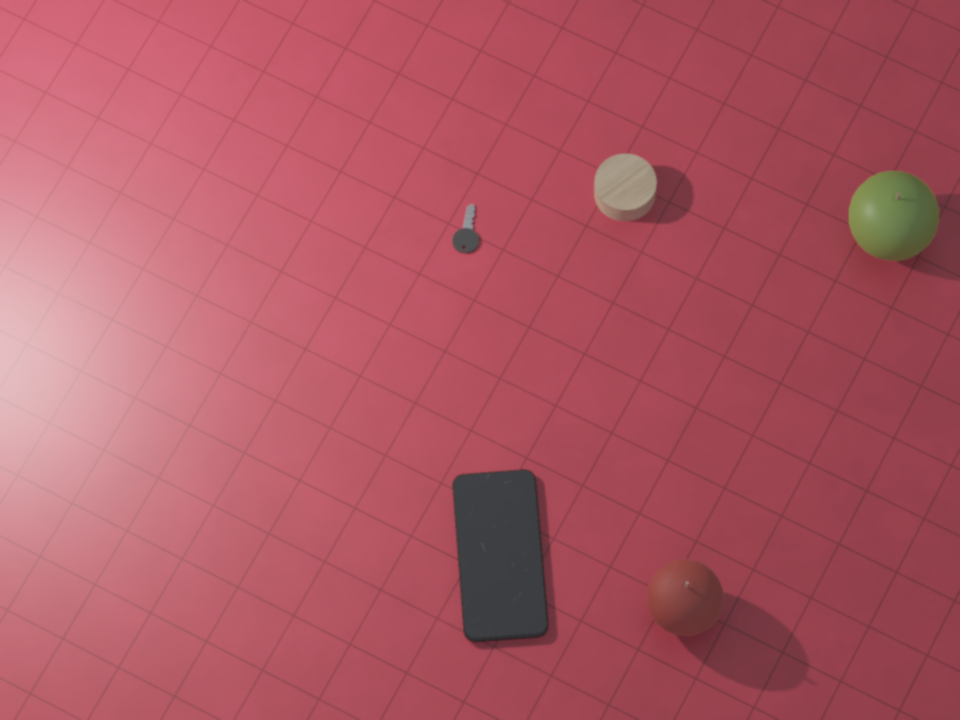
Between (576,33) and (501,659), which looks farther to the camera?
(576,33)

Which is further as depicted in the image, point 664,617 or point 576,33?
point 576,33

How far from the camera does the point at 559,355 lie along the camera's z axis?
3142mm

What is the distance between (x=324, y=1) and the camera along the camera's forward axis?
326.9 cm

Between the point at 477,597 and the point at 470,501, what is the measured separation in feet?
0.277

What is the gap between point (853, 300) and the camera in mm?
3158

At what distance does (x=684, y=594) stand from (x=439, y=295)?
35.7cm

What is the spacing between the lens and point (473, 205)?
3.192 m

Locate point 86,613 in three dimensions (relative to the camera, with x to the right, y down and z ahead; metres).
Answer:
(-0.327, 0.211, 3.062)

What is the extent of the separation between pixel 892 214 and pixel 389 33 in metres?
0.481

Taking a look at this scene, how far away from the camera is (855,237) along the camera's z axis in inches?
123.78

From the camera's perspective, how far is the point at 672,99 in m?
3.230

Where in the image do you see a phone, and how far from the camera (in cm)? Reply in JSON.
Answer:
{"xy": [500, 555], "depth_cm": 306.8}

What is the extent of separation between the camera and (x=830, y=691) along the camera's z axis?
303.0 centimetres

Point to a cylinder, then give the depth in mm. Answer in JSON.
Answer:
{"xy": [625, 187], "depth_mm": 3173}

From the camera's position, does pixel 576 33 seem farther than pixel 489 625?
Yes

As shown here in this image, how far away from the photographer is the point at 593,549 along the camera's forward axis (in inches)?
121.17

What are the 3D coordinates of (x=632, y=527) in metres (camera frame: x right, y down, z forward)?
(0.128, 0.140, 3.084)

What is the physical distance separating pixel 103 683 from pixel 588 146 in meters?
0.632
